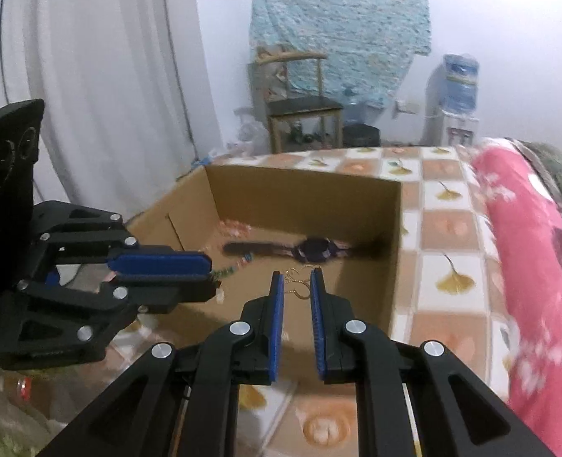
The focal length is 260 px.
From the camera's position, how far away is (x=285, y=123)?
1796 mm

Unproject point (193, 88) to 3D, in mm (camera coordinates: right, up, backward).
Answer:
(-605, 935, -1472)

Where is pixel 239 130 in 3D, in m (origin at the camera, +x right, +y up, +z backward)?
(-0.313, 0.716, -1.767)

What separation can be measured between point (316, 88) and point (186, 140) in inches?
40.62

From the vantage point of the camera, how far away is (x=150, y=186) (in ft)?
4.794

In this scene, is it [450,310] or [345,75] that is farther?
[345,75]

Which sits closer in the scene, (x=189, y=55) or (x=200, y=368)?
(x=200, y=368)

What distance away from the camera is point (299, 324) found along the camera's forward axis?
279 millimetres

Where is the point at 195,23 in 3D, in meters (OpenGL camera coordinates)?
(-0.558, 1.260, -1.151)

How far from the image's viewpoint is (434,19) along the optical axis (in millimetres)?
1016

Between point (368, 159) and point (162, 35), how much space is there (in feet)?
5.205

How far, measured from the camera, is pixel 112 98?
1043mm

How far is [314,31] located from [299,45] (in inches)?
6.36

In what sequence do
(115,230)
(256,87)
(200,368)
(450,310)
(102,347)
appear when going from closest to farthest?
(200,368)
(102,347)
(115,230)
(450,310)
(256,87)

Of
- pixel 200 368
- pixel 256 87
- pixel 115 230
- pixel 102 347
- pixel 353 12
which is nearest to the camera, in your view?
pixel 200 368

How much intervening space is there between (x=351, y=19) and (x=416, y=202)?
1644 millimetres

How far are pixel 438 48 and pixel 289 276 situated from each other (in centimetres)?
180.8

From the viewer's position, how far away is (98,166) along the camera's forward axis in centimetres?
108.6

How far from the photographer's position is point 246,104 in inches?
72.31

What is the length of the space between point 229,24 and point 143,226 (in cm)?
179.0

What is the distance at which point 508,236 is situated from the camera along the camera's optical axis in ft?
0.980

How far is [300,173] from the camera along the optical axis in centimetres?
33.1

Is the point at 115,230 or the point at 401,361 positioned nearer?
the point at 401,361
